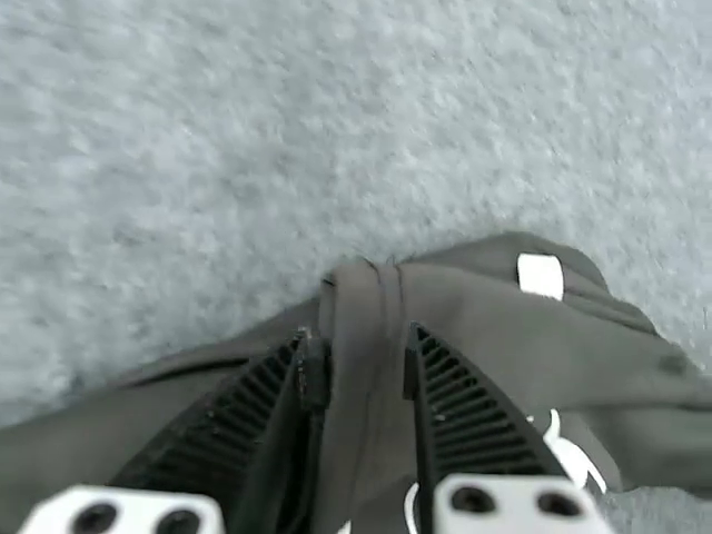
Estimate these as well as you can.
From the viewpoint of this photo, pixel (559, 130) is 0.231 metres away.
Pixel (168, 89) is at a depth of 0.157 metres.
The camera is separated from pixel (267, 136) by 0.168 metres.
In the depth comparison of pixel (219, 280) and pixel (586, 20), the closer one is pixel (219, 280).
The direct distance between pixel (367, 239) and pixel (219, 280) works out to 0.053 metres.
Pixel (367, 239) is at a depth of 0.175 metres.
